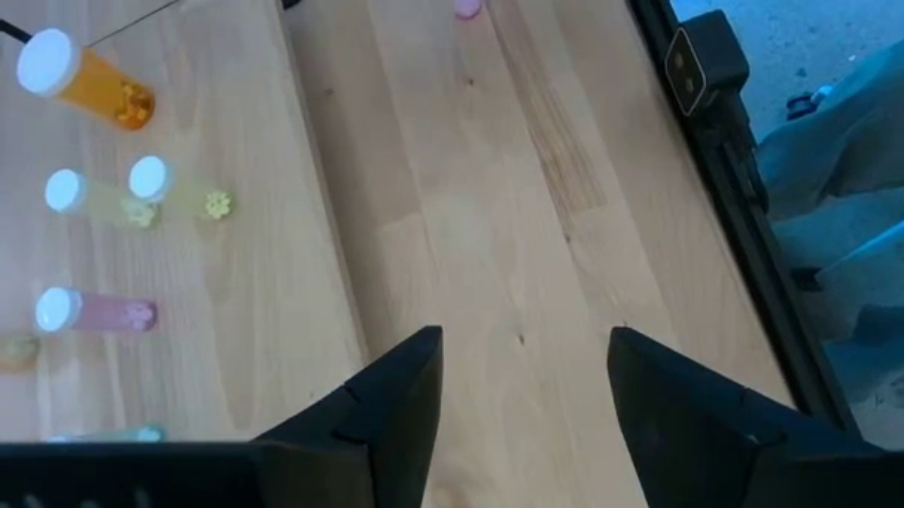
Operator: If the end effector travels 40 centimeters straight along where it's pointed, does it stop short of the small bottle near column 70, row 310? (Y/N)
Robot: N
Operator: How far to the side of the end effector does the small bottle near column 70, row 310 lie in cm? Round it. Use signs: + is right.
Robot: -26
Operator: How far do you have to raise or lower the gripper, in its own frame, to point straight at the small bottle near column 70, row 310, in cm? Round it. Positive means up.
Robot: -6
